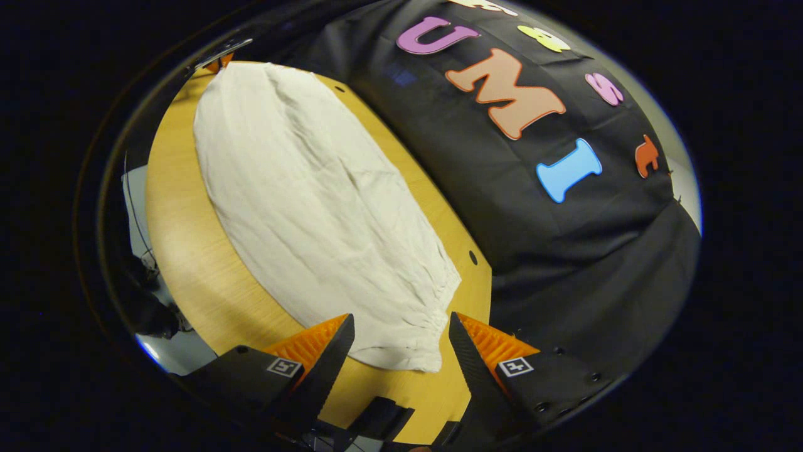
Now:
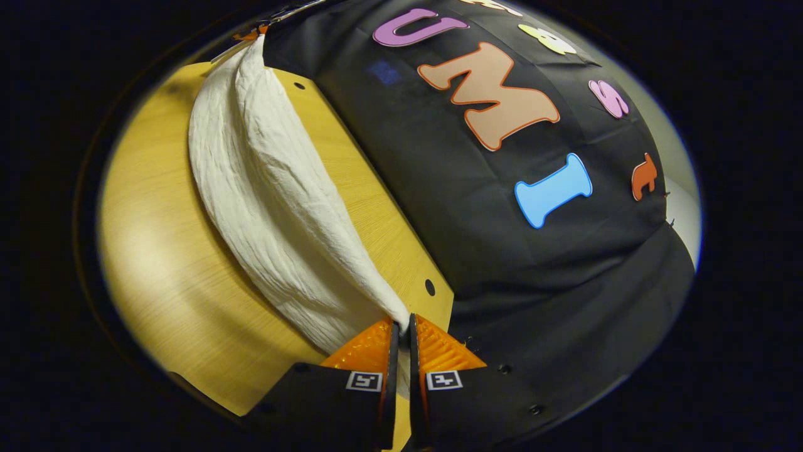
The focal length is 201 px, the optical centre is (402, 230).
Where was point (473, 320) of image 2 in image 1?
[512, 295]
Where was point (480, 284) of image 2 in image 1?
[514, 256]
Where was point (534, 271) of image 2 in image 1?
[560, 243]
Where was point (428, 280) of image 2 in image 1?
[470, 251]
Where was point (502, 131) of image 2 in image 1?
[521, 123]
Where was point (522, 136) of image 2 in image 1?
[537, 126]
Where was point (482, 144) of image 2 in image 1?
[506, 134]
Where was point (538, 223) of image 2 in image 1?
[559, 199]
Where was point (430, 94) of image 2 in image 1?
[459, 95]
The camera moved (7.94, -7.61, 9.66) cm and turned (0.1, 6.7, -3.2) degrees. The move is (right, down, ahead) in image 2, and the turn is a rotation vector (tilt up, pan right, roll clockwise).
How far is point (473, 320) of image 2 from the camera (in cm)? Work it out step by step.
Same point in image 1: (512, 295)
Lens distortion: too large to triangulate
Depth ≈ 74.9 cm
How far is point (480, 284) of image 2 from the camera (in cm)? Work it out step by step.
Same point in image 1: (514, 256)
Lens distortion: too large to triangulate
Depth ≈ 69.7 cm
